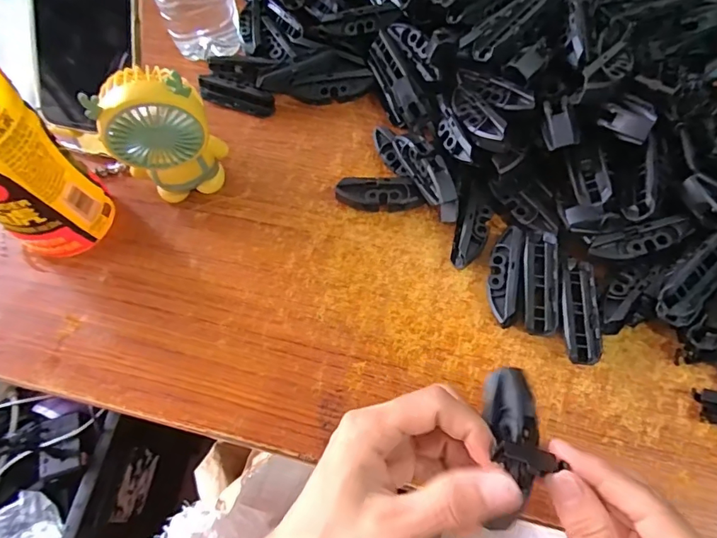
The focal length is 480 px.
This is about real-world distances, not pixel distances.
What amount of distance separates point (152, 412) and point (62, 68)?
273 millimetres

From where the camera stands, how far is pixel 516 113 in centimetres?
33.9

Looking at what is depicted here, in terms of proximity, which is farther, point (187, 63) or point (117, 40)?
point (187, 63)

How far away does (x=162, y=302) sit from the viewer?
0.352 meters

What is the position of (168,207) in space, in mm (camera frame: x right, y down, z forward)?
(-153, -49, 388)

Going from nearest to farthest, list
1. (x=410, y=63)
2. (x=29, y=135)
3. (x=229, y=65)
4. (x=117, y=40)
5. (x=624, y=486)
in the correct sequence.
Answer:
1. (x=624, y=486)
2. (x=29, y=135)
3. (x=117, y=40)
4. (x=410, y=63)
5. (x=229, y=65)

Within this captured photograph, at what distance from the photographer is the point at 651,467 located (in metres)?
0.288

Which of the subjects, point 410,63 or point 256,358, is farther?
point 410,63

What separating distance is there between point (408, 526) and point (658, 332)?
0.232 m

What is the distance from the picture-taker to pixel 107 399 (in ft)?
1.051

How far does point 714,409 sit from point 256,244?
1.051 ft

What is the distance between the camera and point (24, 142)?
11.37 inches

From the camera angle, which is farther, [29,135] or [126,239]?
[126,239]

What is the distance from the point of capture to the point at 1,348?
34.1cm

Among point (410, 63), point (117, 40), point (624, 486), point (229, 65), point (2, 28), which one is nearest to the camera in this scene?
point (624, 486)

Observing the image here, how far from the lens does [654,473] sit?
28.7 centimetres

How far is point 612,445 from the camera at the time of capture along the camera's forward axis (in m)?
0.295

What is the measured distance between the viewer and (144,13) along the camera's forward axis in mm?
429

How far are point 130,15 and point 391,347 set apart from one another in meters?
0.295

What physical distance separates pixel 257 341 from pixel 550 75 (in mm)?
274

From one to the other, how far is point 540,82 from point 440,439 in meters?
0.250

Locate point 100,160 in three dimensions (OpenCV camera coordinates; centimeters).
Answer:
(-21.9, -9.2, 40.9)

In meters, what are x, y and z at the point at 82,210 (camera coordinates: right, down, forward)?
(-0.199, -0.042, 0.348)
